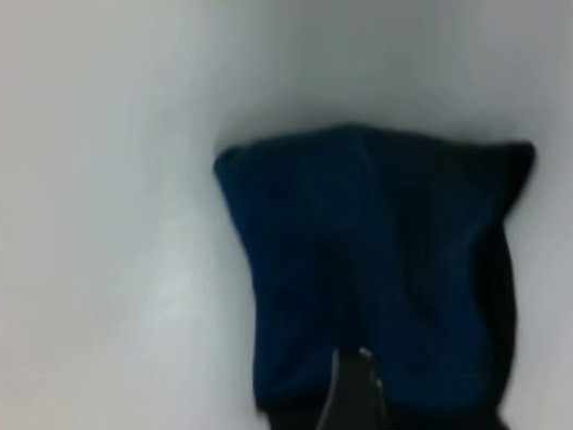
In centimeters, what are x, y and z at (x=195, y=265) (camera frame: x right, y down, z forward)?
(-3.2, 1.8, 23.4)

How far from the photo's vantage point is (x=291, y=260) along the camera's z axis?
22.1 centimetres

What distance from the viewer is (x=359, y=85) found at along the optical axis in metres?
0.215

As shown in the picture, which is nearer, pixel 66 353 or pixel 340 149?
pixel 340 149

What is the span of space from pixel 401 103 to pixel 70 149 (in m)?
0.109

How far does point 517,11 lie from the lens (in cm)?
21.2

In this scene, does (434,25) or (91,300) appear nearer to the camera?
(434,25)

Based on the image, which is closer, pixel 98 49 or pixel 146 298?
pixel 98 49

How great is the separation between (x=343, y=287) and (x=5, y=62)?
0.425 feet

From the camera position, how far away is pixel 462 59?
8.52 inches

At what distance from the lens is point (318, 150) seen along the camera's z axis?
0.696 feet

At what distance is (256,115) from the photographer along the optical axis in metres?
0.214

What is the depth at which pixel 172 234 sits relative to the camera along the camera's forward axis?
228 mm

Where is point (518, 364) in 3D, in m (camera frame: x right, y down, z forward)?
(0.094, 0.061, 0.271)

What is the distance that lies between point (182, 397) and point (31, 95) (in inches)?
4.97

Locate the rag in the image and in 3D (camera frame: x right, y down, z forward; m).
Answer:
[366,272], at (0.027, 0.020, 0.224)

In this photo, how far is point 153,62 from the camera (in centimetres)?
20.3

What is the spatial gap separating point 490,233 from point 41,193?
153 mm
